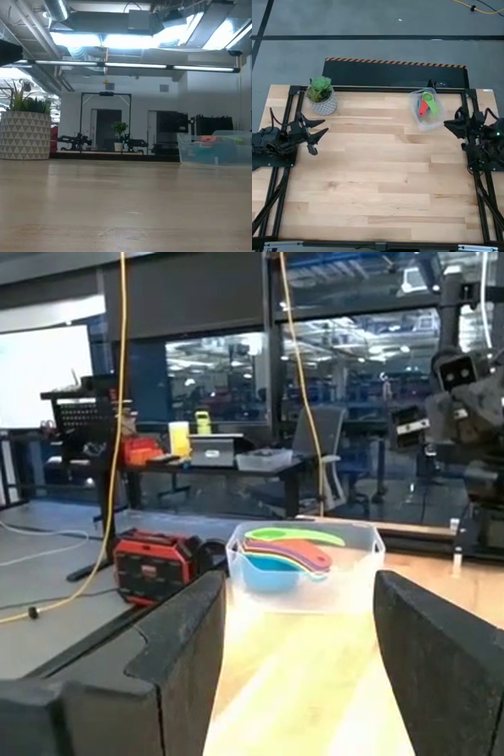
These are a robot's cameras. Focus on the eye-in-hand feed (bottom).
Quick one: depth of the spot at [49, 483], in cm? 445.4 cm
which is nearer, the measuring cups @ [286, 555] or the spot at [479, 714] the spot at [479, 714]
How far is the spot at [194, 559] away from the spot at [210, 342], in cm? 216.9 cm
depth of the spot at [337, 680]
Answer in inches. 16.7 in
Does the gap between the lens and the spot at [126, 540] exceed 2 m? yes
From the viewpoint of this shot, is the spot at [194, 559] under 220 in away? yes
